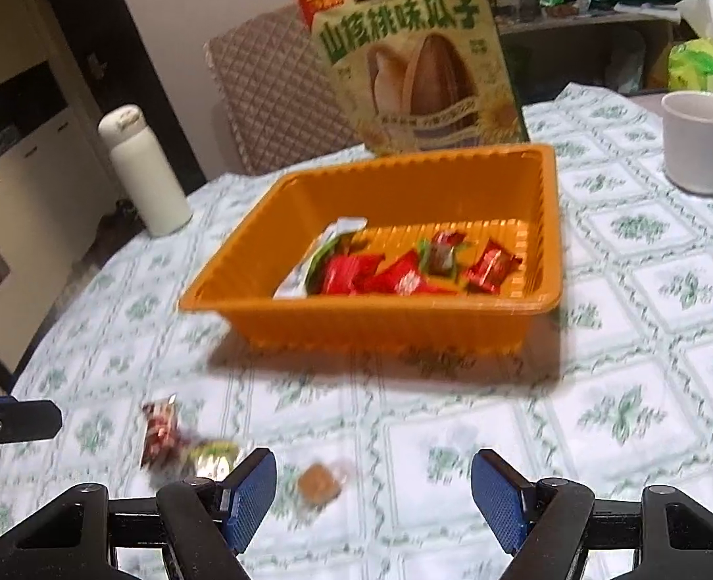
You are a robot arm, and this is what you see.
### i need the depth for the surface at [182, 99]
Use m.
Maybe 1.383 m.

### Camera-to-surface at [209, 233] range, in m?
Approximately 0.595 m.

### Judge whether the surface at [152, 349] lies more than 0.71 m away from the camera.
No

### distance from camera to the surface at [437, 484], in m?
Approximately 0.261 m.

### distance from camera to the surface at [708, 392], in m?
I'd estimate 0.243 m.

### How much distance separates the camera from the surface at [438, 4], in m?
Close to 0.416 m.

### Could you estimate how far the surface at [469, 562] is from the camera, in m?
It's about 0.219 m away.

